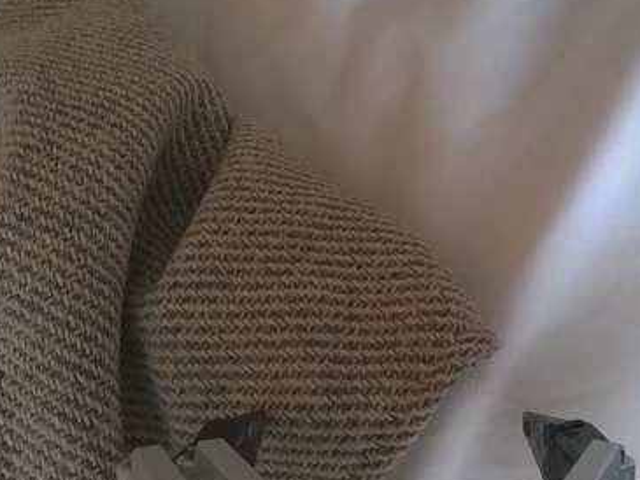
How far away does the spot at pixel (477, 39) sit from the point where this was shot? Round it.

11 inches

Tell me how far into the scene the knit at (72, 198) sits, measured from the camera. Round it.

9 inches

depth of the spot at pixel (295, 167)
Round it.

10 inches

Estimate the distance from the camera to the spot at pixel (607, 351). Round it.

9 inches

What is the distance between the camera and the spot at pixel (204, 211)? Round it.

10 inches

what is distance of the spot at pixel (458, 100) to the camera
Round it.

11 inches

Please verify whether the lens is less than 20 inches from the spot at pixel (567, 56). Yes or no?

yes

